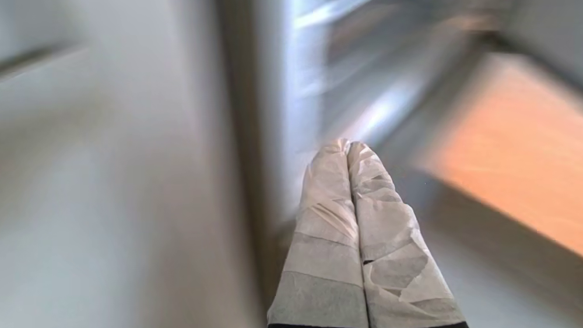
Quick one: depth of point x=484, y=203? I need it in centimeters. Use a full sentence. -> Measured from the camera, point x=484, y=203 is 141.8 cm away.
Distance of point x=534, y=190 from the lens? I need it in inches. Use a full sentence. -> The range from the camera to point x=534, y=190 is 57.1 in.
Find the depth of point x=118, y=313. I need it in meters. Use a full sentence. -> The depth of point x=118, y=313 is 0.340 m.
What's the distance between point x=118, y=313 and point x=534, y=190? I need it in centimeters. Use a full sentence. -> The direct distance between point x=118, y=313 and point x=534, y=190 works out to 158.9 cm.
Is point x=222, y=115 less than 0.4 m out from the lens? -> yes
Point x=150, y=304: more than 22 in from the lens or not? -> no
